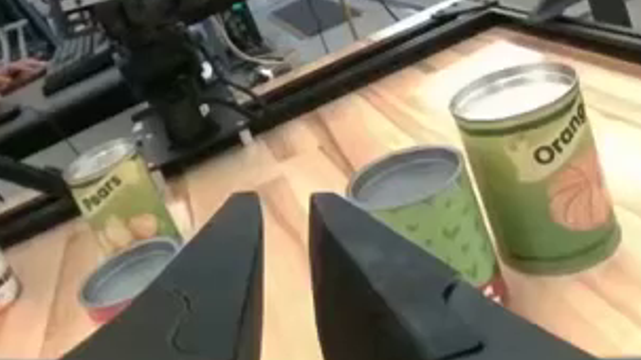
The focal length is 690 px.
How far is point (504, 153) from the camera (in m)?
0.36
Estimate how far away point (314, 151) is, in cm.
66.6
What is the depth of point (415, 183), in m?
0.37
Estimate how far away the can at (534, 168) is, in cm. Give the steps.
Physical span ≈ 11.6 cm
Edge pixels: (507, 68), (563, 272)
Apparent span = sqrt((563 - 507)^2 + (272 - 68)^2) = 212 px
Distance from the camera = focal length * physical span / apparent span = 690 * 11.6 / 212 = 37.8 cm
